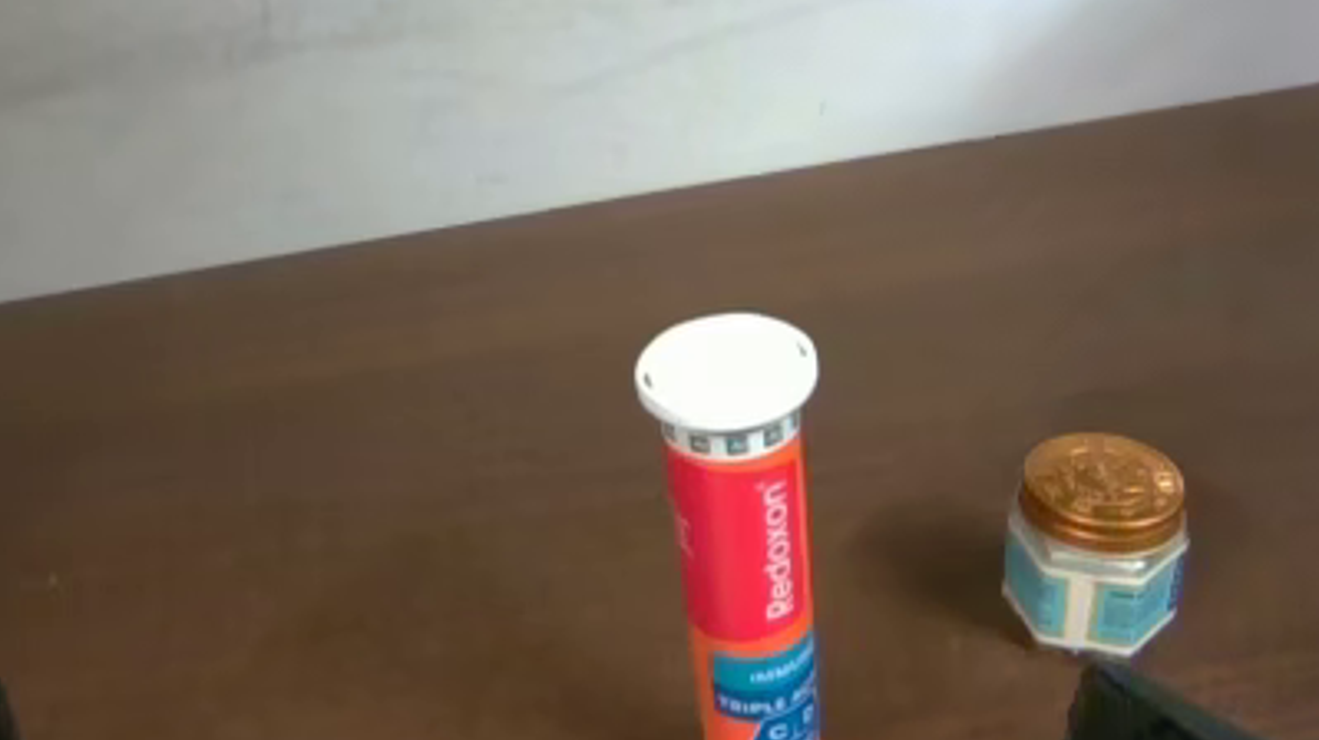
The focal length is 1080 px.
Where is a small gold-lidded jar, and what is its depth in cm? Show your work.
Pixel: (1095, 533)
Endpoints: (1082, 647), (1110, 437)
Apparent size = sqrt((1110 - 1082)^2 + (647 - 437)^2) = 212 px
True size ≈ 5.7 cm
Depth = focal length * true size / apparent size = 1080 * 5.7 / 212 = 29.0 cm
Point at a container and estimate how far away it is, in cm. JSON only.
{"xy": [728, 368], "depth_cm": 20.0}
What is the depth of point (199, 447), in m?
0.475
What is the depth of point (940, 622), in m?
0.316
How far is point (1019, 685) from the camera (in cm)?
29.1
